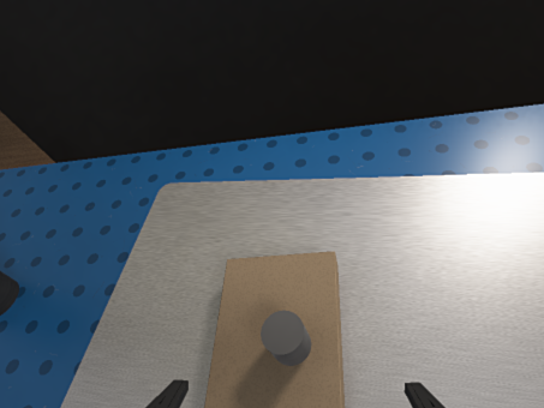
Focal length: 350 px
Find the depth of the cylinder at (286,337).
I'd say 21.1 centimetres.
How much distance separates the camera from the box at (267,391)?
That's 22.1 centimetres.
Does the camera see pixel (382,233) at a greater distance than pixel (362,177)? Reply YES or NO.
NO.
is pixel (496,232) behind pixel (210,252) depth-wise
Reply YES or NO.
NO.
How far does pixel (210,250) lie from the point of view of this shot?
34.0 centimetres, roughly.
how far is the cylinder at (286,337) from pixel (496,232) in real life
The distance is about 19.9 centimetres.
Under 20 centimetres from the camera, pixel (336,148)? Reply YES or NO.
NO.
